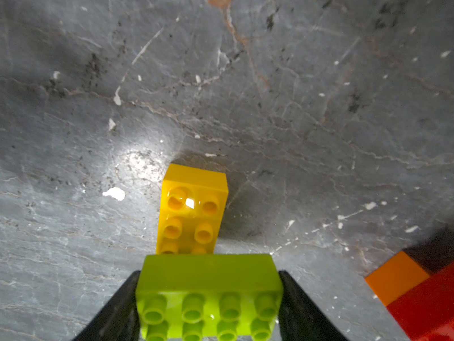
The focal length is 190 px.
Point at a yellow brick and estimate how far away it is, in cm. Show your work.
Position in the image: (194, 213)
Edges: (160, 208), (223, 214)
Span in pixels = √((223 - 160)² + (214 - 208)²) = 63 px
Physical span ≈ 3.2 cm
Depth = focal length · physical span / span in pixels = 190 · 3.2 / 63 = 9.7 cm
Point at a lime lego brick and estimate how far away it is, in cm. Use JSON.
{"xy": [208, 295], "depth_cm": 8.6}
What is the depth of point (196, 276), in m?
0.09
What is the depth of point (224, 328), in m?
0.09
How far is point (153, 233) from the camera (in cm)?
12.5
